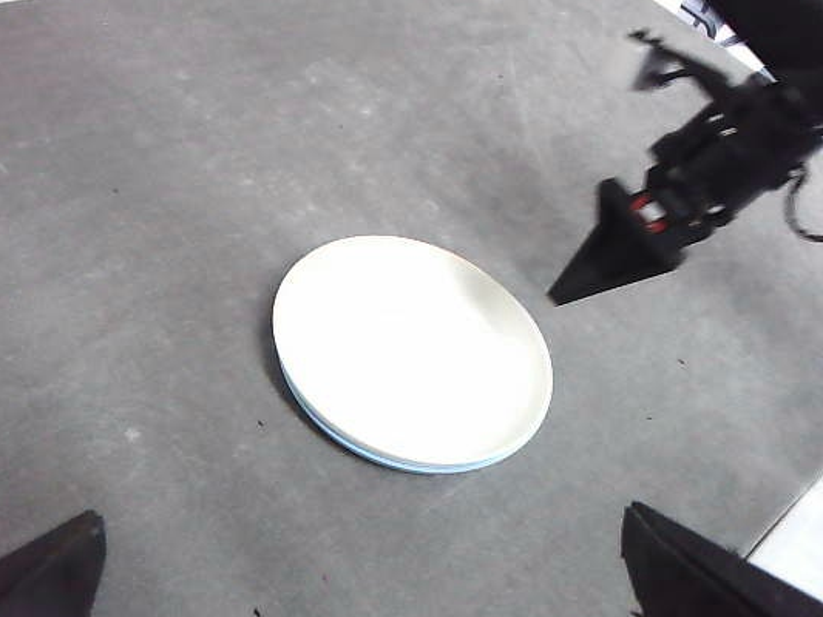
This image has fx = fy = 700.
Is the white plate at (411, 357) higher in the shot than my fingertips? Yes.
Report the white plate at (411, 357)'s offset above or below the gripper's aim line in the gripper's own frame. It's 11 cm down.
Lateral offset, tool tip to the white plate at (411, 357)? Something like 3 cm right.
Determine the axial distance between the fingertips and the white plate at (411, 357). About 37 cm, forward only.
